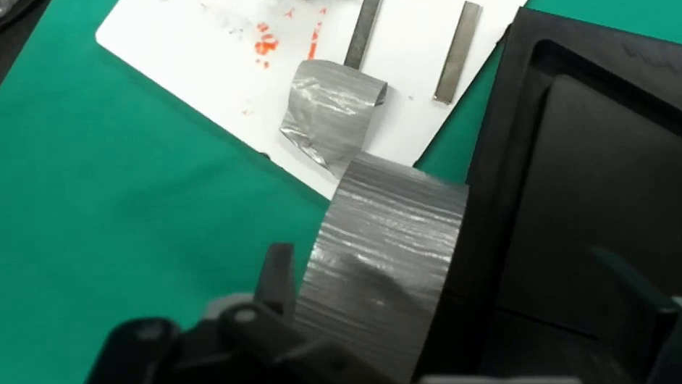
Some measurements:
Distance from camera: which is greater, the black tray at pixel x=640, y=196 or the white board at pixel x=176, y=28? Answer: the white board
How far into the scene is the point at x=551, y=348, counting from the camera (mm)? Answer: 246mm
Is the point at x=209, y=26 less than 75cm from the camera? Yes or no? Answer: yes
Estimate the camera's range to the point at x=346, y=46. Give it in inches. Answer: 11.9in
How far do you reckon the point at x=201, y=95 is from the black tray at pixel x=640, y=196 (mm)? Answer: 238mm
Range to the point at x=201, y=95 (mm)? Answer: 309mm
